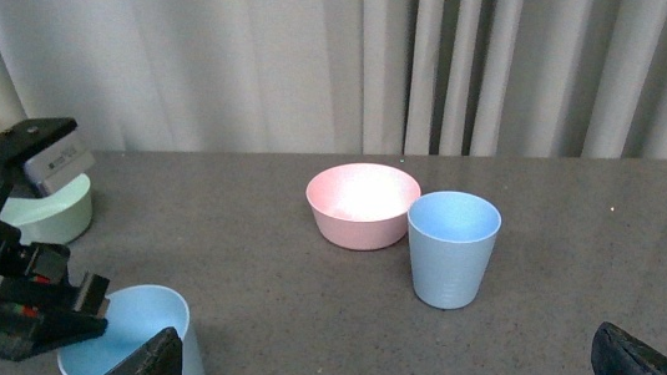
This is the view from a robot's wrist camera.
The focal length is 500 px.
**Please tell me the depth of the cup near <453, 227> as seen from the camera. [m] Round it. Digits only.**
0.45

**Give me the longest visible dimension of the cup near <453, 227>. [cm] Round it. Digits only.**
10

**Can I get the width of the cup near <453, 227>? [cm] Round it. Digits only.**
7

